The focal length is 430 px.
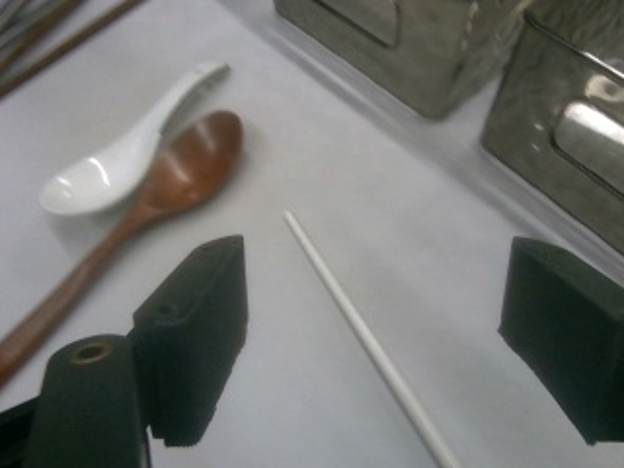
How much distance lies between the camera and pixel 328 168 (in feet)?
0.759

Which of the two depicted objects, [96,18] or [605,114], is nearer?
[605,114]

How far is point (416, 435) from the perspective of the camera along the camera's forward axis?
0.551ft

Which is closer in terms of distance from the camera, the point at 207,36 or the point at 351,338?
the point at 351,338

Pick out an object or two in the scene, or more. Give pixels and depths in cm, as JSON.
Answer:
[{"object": "brown wooden spoon", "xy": [166, 184], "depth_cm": 21.6}, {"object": "white spoon", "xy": [129, 155], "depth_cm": 23.1}]

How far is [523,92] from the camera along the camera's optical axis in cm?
18.2

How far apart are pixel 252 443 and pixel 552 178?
0.593ft

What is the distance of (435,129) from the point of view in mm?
237

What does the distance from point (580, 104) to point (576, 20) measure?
73 mm

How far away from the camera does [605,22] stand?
0.794ft

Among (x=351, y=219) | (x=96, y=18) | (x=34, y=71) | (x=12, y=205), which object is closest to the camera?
(x=351, y=219)

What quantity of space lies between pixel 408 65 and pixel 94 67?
203 millimetres

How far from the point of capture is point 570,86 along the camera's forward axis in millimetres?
160

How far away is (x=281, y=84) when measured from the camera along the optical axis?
0.263m

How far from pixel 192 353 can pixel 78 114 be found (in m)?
0.249

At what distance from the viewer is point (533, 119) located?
18.5cm

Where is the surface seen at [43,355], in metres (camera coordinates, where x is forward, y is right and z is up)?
(0.196, -0.120, -0.055)

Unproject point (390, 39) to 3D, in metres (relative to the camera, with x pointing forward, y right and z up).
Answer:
(0.219, 0.041, 0.101)
